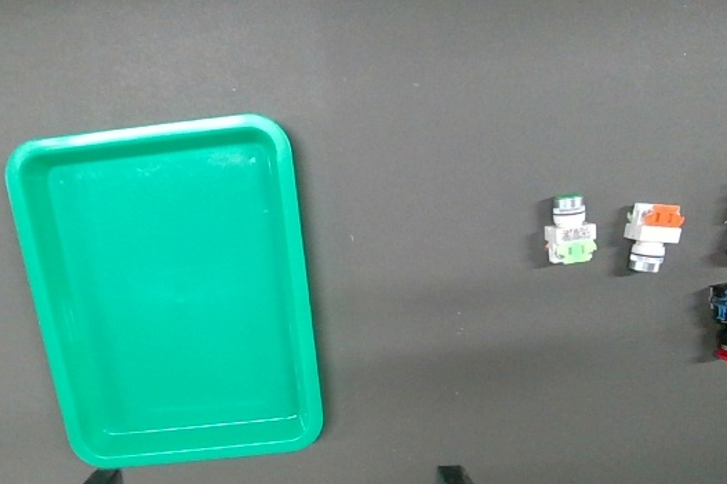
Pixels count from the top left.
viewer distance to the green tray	497 mm
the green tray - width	264 mm
